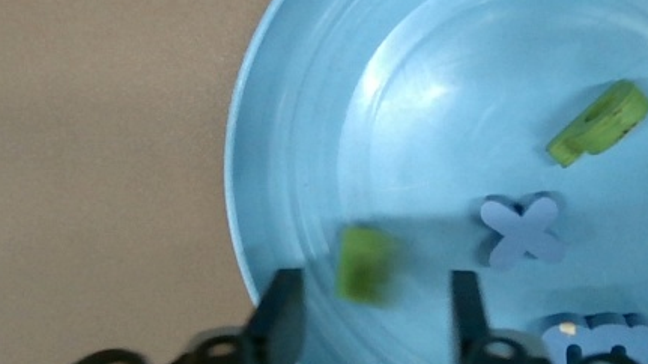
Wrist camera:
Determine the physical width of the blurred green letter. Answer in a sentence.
The real width of the blurred green letter is roughly 19 millimetres.

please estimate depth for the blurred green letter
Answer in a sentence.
The distance between the lens and the blurred green letter is 194 millimetres.

